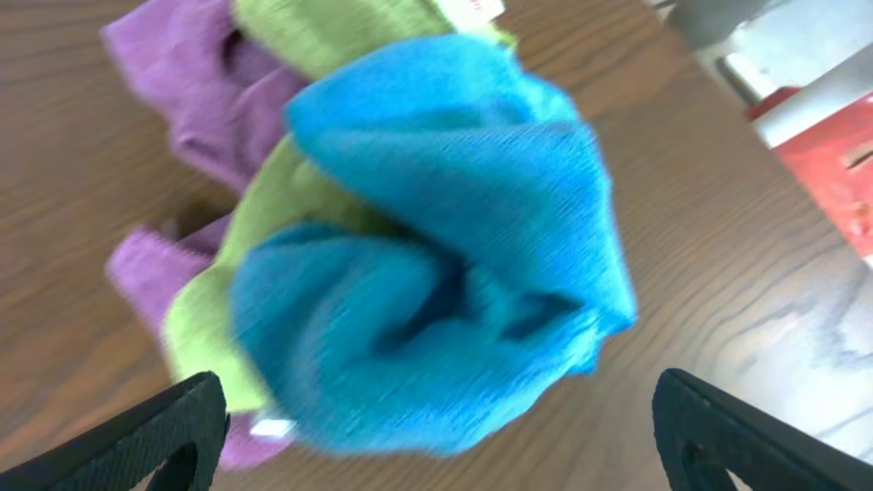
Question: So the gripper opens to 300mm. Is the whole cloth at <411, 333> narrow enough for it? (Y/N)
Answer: Y

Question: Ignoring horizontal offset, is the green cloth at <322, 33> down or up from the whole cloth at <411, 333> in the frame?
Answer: up

